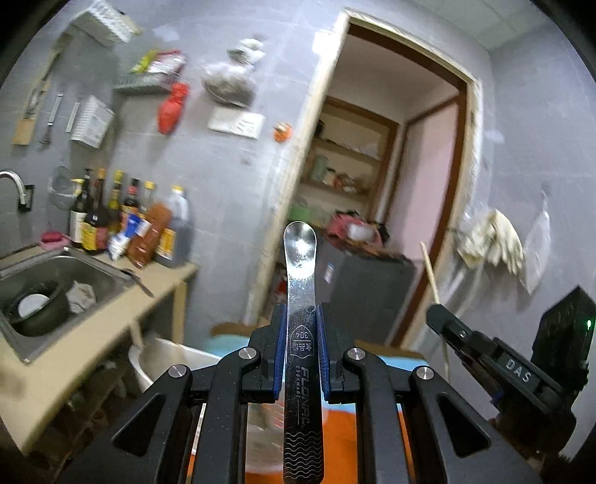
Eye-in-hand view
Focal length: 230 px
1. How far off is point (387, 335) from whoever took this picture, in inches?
51.1 inches
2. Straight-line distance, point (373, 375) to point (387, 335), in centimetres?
142.5 centimetres
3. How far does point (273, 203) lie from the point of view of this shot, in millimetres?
725 millimetres
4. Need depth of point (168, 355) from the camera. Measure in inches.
7.4 inches
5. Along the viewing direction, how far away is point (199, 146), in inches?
25.9 inches
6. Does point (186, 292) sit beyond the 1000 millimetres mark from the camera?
no
